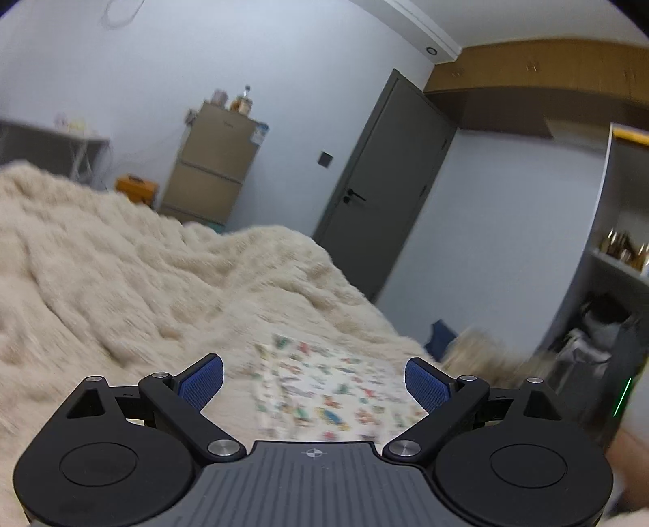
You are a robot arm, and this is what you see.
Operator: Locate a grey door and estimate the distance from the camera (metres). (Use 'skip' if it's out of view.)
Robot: x=385, y=183, 2.32 metres
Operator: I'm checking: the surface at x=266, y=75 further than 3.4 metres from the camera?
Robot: no
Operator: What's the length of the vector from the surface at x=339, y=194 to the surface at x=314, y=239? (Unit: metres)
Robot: 0.40
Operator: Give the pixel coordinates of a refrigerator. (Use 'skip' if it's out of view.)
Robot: x=211, y=162
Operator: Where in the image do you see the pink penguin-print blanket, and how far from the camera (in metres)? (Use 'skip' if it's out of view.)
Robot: skip
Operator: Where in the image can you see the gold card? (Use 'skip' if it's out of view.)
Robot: skip
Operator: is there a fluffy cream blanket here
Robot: yes
